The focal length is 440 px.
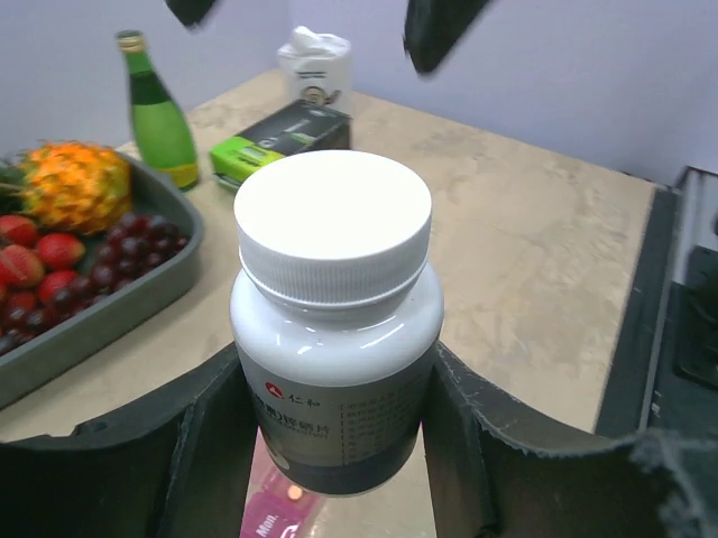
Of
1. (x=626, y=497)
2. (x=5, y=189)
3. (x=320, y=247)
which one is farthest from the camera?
(x=5, y=189)

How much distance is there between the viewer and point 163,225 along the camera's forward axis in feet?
1.43

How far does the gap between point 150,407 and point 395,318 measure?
0.170 ft

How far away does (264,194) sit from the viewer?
0.282 ft

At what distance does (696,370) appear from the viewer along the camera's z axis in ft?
1.30

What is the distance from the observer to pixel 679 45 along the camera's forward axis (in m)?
0.56

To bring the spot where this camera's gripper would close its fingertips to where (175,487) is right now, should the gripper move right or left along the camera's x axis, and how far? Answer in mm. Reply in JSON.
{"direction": "left", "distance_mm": 26}

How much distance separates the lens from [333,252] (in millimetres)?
73

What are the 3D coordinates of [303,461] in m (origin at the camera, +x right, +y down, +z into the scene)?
(-0.016, 0.049, 0.112)

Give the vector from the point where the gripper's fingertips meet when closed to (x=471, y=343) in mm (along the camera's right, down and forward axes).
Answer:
(110, 44, 275)

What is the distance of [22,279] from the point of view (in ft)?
1.28

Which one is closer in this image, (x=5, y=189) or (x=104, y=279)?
(x=104, y=279)

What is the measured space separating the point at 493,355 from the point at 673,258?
0.927 ft

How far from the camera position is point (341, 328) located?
0.08 metres

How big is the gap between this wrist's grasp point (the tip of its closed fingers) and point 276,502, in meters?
0.21

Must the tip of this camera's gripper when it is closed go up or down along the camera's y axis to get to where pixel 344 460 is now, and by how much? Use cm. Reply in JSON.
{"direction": "down", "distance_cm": 2.3}

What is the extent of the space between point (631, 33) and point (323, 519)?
0.68 m

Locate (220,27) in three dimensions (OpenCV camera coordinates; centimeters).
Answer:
(-24.1, -40.6, 71.7)

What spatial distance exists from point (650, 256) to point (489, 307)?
8.94 inches

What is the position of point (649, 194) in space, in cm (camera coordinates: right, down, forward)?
(39.5, -10.9, 60.5)

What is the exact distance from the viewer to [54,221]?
446 mm

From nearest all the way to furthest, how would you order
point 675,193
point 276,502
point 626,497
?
point 626,497 → point 276,502 → point 675,193

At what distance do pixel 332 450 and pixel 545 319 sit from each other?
39.0 cm

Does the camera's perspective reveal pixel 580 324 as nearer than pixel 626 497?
No

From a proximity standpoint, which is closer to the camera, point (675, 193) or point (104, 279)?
point (104, 279)

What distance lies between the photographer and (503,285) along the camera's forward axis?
477 mm

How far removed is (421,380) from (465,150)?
61.9 centimetres
